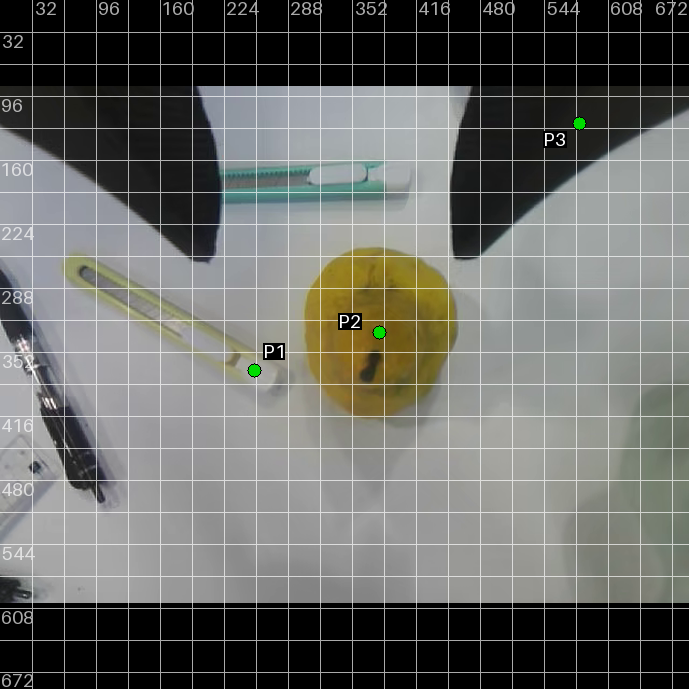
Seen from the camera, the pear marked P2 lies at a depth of 18.3 centimeters.
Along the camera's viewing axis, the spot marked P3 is 6.9 centimeters out.
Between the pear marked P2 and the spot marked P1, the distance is 9.6 centimeters.
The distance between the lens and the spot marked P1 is 25.9 centimeters.
